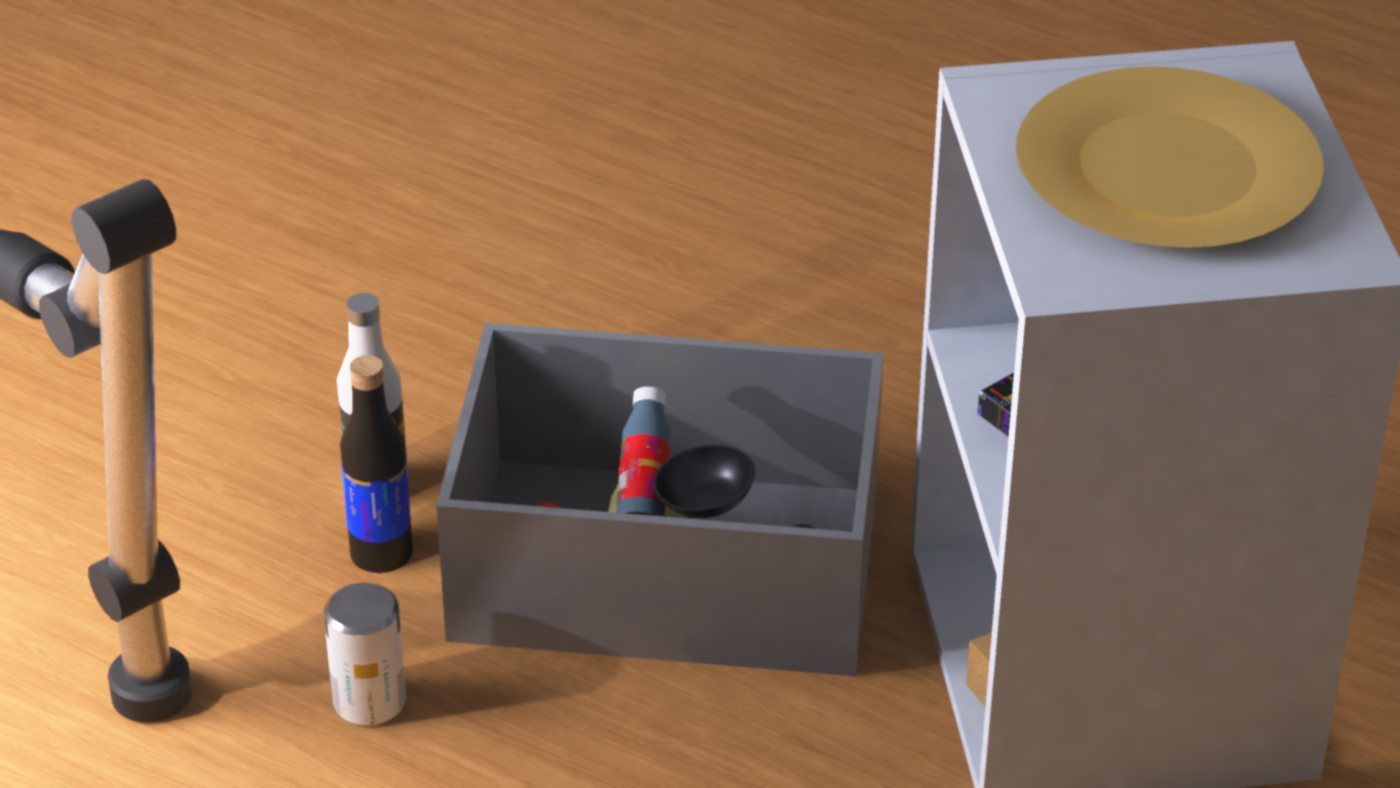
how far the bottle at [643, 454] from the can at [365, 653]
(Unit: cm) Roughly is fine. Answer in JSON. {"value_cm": 32}
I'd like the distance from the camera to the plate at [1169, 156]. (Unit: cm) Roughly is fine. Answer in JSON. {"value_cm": 261}
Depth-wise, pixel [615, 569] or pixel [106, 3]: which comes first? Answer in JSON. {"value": "pixel [615, 569]"}
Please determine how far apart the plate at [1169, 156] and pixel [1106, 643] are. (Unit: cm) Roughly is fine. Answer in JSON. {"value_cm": 41}
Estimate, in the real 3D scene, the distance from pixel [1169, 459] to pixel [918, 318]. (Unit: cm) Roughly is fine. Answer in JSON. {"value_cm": 79}
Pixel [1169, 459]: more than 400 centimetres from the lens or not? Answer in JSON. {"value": false}
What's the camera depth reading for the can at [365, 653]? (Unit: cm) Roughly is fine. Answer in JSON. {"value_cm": 283}
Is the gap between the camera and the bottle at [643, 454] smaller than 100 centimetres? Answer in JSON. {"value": false}
